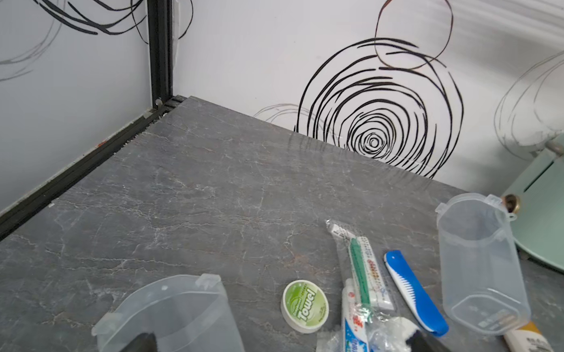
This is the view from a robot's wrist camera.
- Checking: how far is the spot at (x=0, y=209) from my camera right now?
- 29.6 centimeters
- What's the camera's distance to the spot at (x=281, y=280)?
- 27.2 centimeters
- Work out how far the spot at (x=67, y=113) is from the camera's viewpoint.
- 35.5 centimeters
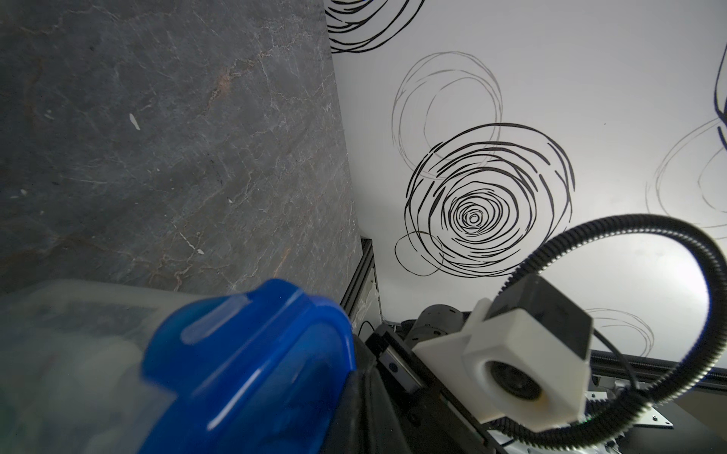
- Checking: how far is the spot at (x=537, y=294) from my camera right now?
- 10.6 centimeters
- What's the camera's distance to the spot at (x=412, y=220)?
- 57.0 centimeters
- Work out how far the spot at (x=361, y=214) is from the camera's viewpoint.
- 59.7 centimeters
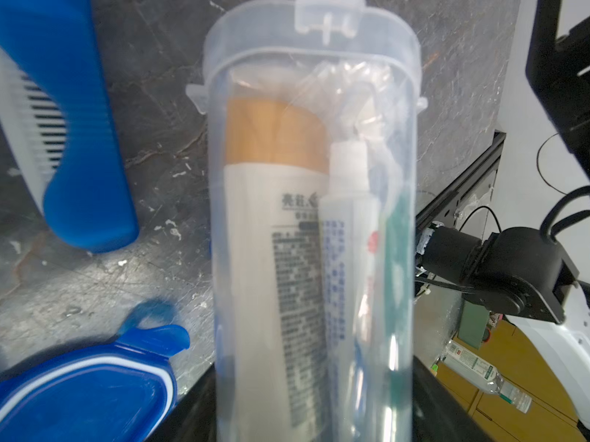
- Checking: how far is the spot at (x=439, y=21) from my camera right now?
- 22.7 centimeters
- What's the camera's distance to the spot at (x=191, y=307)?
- 15.8 centimeters
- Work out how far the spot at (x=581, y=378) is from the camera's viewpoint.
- 24.4 centimeters
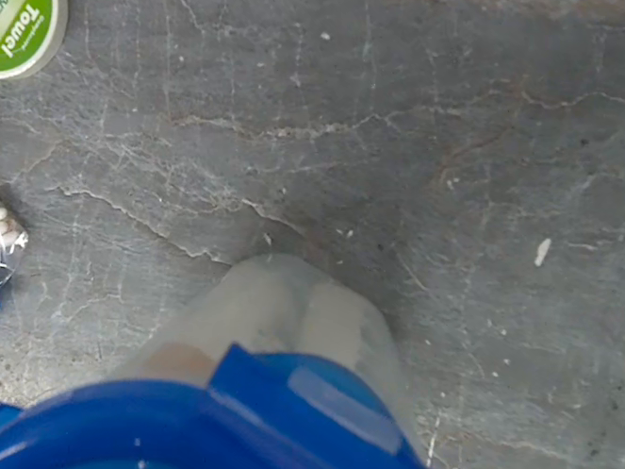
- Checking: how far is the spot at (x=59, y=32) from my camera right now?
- 20.1 centimeters
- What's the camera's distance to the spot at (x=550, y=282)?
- 23.2 centimeters
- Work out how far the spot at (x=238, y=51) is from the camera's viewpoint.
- 21.3 centimeters
